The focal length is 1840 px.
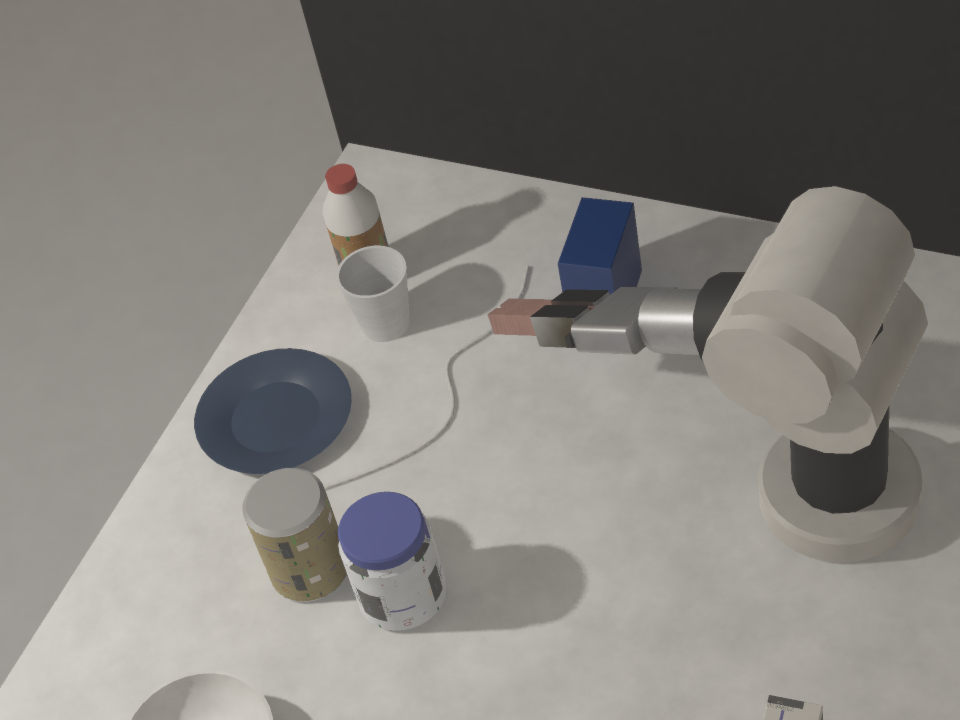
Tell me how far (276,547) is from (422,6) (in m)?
0.587

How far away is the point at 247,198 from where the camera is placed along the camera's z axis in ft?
10.067

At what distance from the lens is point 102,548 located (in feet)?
5.680

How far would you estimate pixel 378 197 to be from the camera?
198.7cm

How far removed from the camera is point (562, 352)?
180.4 cm

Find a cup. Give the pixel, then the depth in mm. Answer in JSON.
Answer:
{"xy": [376, 291], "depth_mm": 1862}

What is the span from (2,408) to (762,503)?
1570mm

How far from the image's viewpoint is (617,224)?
1.768 m

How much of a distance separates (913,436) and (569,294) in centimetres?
34.1

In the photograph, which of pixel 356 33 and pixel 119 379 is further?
pixel 119 379

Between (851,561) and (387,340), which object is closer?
(851,561)

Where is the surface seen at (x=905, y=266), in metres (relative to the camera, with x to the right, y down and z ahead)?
(0.333, -0.073, 1.437)

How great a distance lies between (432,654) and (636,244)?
47.3cm

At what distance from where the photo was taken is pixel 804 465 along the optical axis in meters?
1.565

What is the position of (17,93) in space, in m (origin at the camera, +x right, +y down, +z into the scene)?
(-0.841, -0.485, 3.345)

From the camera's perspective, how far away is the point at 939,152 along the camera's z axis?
1715mm

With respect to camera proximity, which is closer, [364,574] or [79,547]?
[364,574]

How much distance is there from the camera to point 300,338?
186.9 cm
